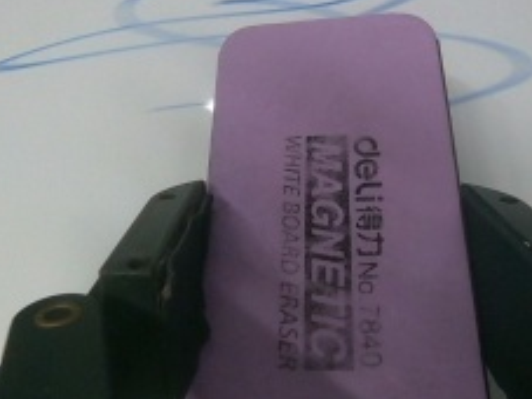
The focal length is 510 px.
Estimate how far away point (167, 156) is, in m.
0.14
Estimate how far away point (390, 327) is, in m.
0.08
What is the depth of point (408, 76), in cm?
9.4
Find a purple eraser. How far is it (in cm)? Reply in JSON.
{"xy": [338, 393], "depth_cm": 7.6}
